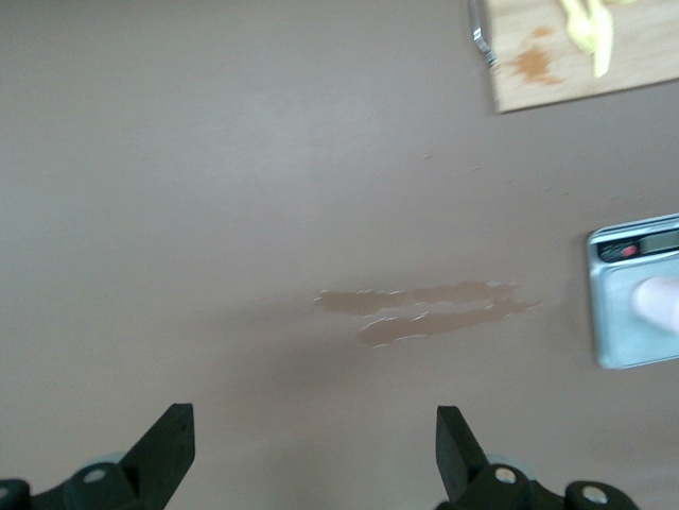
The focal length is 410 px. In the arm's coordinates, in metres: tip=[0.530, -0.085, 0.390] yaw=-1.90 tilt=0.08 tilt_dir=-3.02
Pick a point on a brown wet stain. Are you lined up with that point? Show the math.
Brown wet stain: at (364, 302)
Spot straight below the gripper: (324, 257)
Offset right in the image ≈ 0.054 m
Offset up in the image ≈ -0.064 m
Image right, in the arm's axes = (cos(yaw), sin(yaw)) = (cos(-1.90), sin(-1.90)) = (-0.323, -0.946)
Image up, in the arm's axes = (-sin(yaw), cos(yaw)) = (0.946, -0.323)
Move = offset right × image right + offset up × image up = 0.054 × (-0.323, -0.946) + (-0.064) × (0.946, -0.323) = (-0.078, -0.030) m
Target = tip + move = (0.530, -0.085) + (-0.078, -0.030) = (0.452, -0.115) m
Length of the move = √((-0.078)² + (-0.030)²) = 0.084 m
Lined up (within 0.02 m)? 0.084 ≥ 0.02, so no
